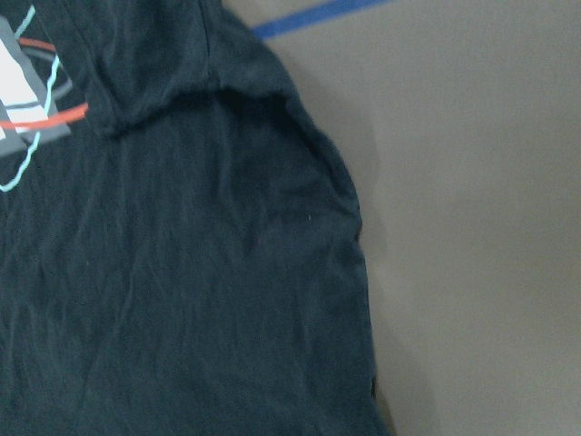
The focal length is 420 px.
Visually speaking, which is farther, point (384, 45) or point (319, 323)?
point (319, 323)

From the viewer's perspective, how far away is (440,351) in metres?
0.227

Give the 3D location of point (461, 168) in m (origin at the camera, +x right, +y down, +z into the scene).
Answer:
(0.086, -0.024, 0.213)

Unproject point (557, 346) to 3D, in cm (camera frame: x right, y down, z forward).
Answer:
(13.0, 6.4, 20.5)

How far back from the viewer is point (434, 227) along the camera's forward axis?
22.1cm

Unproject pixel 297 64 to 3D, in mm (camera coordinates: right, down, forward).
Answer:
(3, -88, 241)

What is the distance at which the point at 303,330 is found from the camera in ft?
0.829

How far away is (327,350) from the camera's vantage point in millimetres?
248

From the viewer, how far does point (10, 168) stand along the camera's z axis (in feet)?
1.130

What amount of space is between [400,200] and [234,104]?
113 mm

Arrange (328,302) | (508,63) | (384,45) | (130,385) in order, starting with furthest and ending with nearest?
(130,385), (328,302), (384,45), (508,63)

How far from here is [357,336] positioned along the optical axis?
0.784ft

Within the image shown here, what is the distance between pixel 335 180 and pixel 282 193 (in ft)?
0.105

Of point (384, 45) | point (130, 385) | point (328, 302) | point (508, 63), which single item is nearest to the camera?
point (508, 63)

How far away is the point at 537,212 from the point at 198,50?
206mm

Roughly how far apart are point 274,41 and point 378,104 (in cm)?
7.3

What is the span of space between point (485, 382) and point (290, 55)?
8.18 inches

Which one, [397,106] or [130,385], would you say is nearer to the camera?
[397,106]

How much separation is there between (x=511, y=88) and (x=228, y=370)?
23.3 cm

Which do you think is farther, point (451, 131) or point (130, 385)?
point (130, 385)

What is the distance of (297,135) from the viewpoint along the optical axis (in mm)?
243

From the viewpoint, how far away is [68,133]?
0.314m

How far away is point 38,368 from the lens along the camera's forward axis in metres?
0.355
